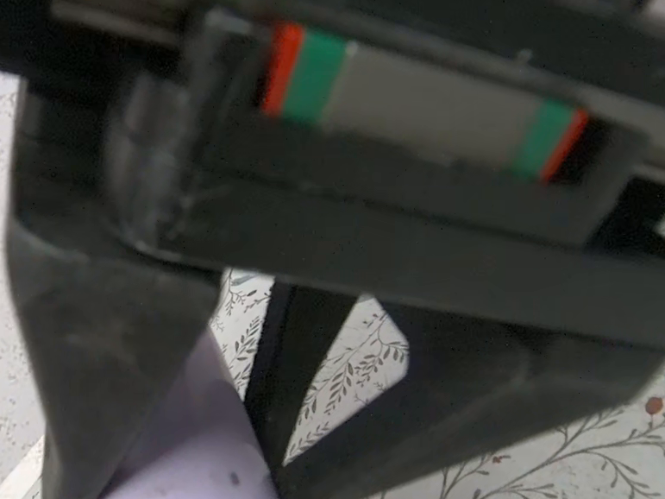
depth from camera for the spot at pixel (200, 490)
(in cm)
Roughly 8.6 cm
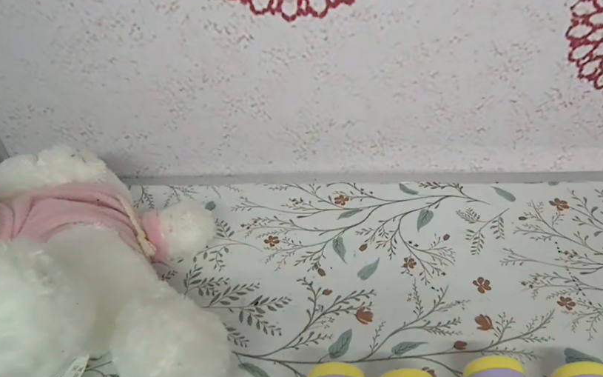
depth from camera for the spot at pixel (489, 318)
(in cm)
Roughly 43.0 cm
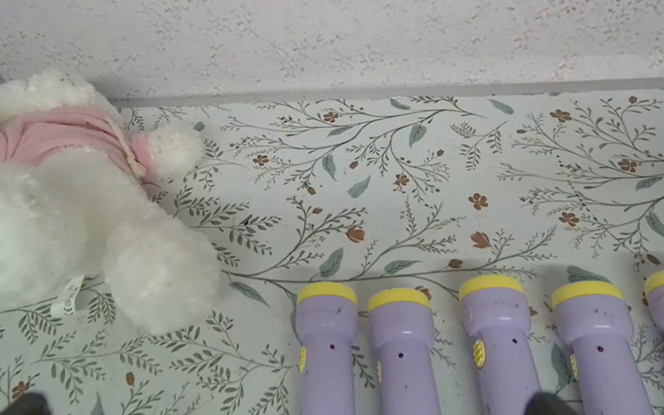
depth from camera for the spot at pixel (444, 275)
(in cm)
Roughly 41.9 cm
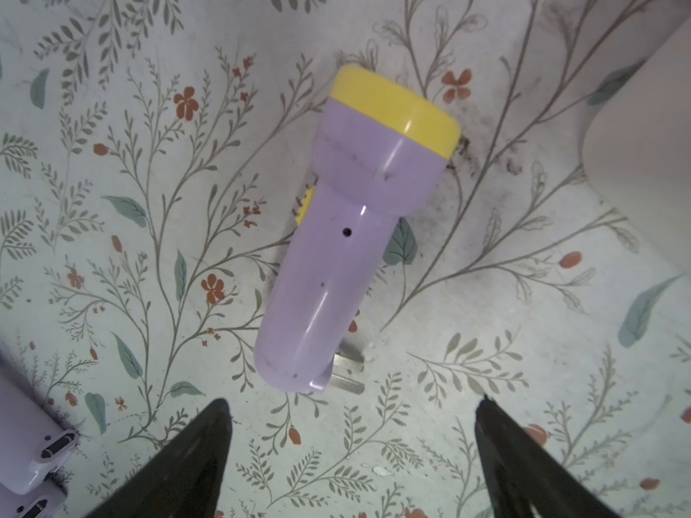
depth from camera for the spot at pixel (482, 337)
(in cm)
Roughly 13.2 cm
